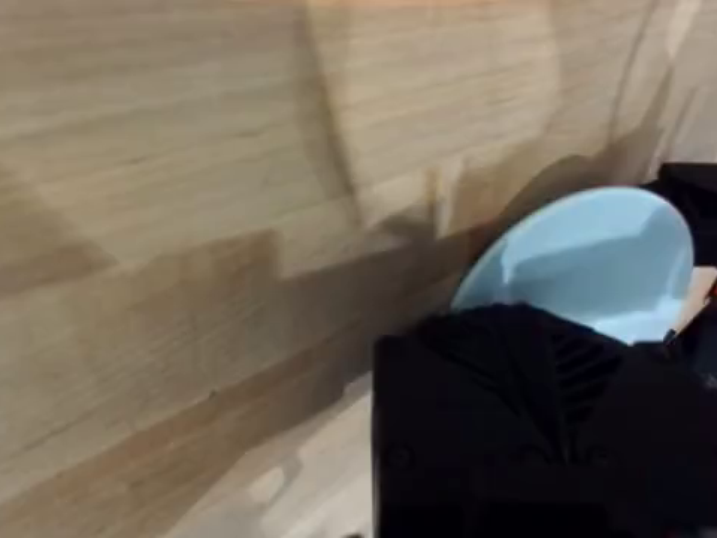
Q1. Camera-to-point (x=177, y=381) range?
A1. 12.2 centimetres

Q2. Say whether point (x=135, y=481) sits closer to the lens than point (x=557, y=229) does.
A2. yes

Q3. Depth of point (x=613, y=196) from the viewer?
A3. 18.7 centimetres

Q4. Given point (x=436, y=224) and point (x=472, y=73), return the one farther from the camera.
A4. point (x=436, y=224)

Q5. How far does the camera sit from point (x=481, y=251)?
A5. 18.5 centimetres

